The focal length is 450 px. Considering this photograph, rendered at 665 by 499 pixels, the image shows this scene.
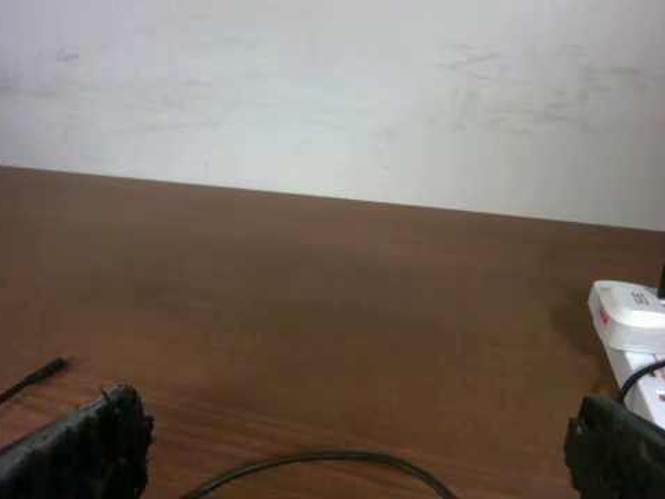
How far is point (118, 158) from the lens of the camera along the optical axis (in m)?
0.709

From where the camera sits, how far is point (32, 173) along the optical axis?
734mm

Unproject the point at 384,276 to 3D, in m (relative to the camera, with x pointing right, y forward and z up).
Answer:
(0.055, 0.469, -0.028)

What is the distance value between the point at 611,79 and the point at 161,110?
0.585 meters

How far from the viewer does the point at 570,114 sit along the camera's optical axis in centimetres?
52.0

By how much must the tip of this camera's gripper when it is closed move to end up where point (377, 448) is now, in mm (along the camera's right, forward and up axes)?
(23, 193, -93)

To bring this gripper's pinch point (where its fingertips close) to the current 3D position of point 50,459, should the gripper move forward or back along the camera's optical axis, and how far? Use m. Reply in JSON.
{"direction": "back", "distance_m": 0.024}

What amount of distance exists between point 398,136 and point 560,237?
243mm

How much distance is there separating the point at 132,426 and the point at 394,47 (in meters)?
0.537

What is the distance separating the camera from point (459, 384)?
1.093 feet

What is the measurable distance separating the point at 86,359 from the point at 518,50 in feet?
1.753

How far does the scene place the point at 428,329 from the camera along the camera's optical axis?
1.286 feet

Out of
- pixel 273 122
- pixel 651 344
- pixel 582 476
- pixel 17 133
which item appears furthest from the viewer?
pixel 17 133

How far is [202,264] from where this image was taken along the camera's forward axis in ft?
1.622

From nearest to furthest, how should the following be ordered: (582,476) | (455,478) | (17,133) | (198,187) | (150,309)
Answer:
(582,476) < (455,478) < (150,309) < (198,187) < (17,133)

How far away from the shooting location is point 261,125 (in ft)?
2.056

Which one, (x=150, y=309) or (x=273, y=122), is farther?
(x=273, y=122)

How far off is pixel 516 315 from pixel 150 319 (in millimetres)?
332

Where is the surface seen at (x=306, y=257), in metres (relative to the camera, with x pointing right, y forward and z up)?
(-0.027, 0.506, -0.008)

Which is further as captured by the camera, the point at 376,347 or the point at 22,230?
the point at 22,230

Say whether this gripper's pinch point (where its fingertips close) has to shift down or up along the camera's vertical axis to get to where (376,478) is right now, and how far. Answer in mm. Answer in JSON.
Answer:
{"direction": "down", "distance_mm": 103}

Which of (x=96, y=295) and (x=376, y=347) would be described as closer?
(x=376, y=347)

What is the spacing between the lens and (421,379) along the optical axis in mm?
340

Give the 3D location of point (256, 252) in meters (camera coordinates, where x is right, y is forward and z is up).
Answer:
(-0.084, 0.512, -0.004)

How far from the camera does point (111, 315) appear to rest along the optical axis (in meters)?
0.414

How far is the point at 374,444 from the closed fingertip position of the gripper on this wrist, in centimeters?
21.7

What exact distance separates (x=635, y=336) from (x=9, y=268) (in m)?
0.588
